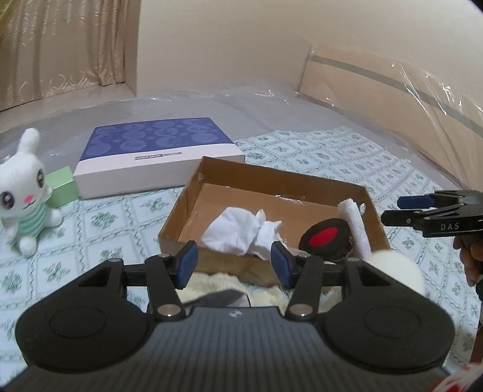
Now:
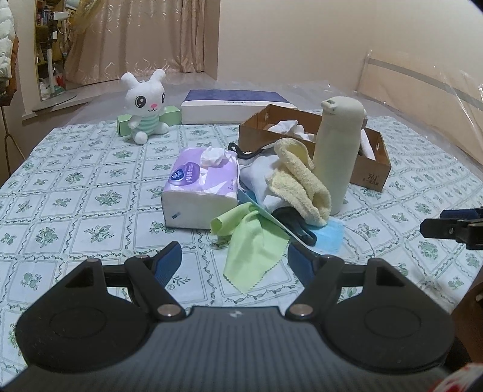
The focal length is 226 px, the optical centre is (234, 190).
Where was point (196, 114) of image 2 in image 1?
[96, 184]
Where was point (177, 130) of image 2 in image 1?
[75, 215]
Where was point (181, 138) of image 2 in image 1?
[80, 238]
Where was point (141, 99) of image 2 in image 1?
[6, 196]
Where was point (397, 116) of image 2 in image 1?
[351, 123]
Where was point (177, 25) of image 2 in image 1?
[96, 30]
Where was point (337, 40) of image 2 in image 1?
[278, 36]
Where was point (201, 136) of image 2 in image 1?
[107, 231]
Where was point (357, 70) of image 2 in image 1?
[299, 69]
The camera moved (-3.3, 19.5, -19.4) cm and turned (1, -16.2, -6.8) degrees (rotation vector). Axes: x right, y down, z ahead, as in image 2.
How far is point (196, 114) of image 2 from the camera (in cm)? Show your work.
Match in image 1: (96, 184)
Lens distortion: too large to triangulate
Estimated depth ≈ 62.6 cm
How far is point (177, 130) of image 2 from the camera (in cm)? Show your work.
Match in image 1: (75, 215)
Lens distortion: too large to triangulate
Estimated depth ≈ 60.6 cm
